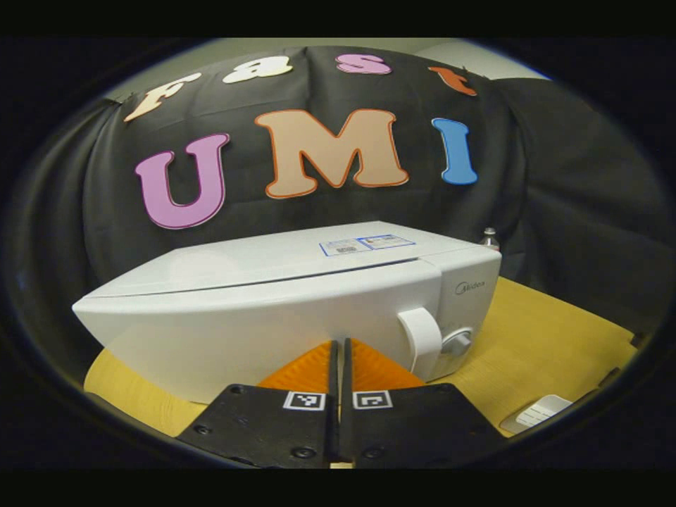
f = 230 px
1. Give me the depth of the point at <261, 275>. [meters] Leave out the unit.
0.153
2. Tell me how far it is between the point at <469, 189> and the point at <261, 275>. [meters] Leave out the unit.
0.716
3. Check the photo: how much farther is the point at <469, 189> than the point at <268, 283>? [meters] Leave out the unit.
0.478
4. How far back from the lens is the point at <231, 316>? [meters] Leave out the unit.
0.115
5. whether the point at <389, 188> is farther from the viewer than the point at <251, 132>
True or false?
True.
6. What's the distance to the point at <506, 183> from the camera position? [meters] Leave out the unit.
0.613
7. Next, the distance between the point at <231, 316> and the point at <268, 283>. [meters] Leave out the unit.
0.035
